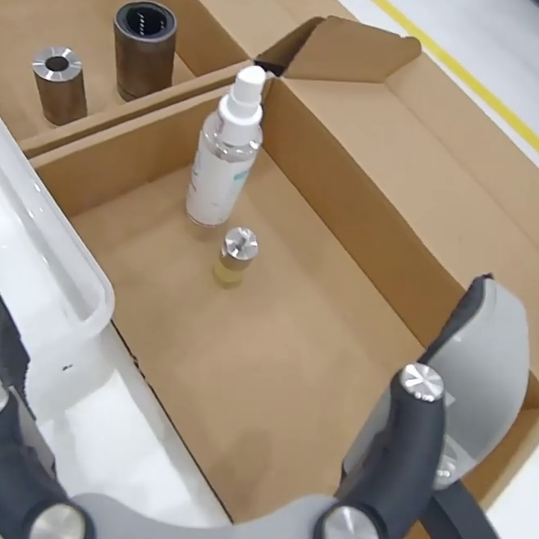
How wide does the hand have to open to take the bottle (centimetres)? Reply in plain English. To fit around the bottle, the fingers should spread 4.0 cm.
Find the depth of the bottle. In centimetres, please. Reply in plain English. The estimated depth of the bottle from the camera is 25.3 cm.
